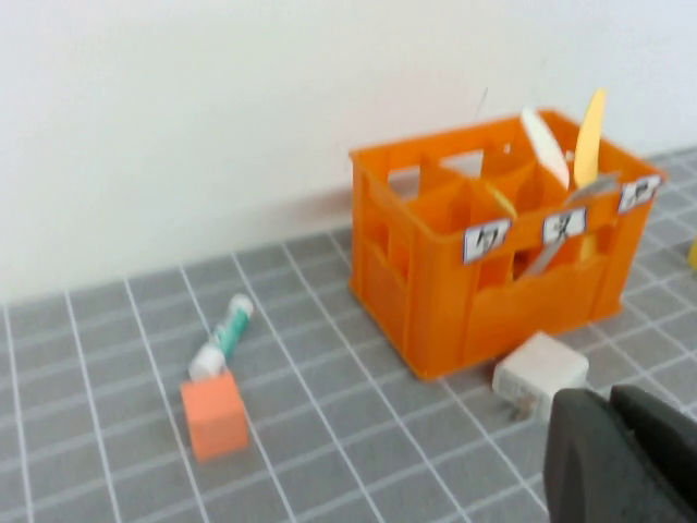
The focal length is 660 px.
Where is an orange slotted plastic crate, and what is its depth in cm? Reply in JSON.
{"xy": [441, 256], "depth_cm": 40.5}
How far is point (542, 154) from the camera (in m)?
0.499
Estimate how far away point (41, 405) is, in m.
0.460
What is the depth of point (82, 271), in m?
0.560
